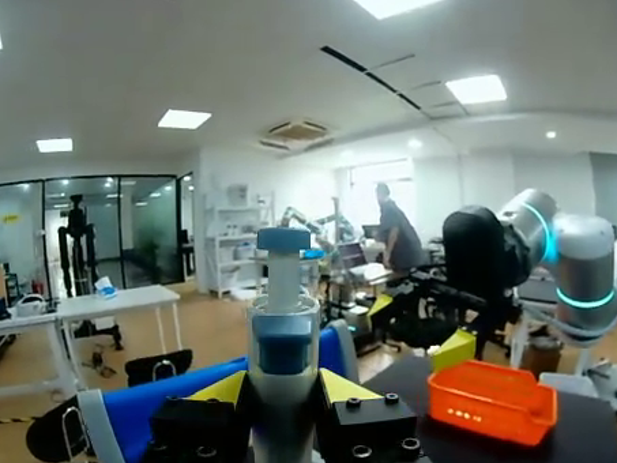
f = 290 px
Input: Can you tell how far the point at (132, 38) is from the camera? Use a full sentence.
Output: The camera depth at the point at (132, 38) is 1.51 meters.
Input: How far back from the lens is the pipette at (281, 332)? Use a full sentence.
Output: The camera sees the pipette at (281, 332) at a depth of 0.10 meters.
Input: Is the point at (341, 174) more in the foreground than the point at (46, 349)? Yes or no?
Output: no
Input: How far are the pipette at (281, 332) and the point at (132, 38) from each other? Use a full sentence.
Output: distance from the pipette at (281, 332) to the point at (132, 38) is roughly 2.44 meters
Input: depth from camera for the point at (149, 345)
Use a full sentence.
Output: From the lens, the point at (149, 345) is about 2.43 meters away.
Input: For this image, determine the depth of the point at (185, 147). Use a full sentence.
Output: From the viewpoint of this photo, the point at (185, 147) is 4.52 meters away.
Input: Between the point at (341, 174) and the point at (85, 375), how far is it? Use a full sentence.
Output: The segment joining the point at (85, 375) and the point at (341, 174) has a length of 6.14 meters.
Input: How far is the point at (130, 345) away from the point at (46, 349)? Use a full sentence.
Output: The actual distance between the point at (130, 345) and the point at (46, 349) is close to 1.04 meters.
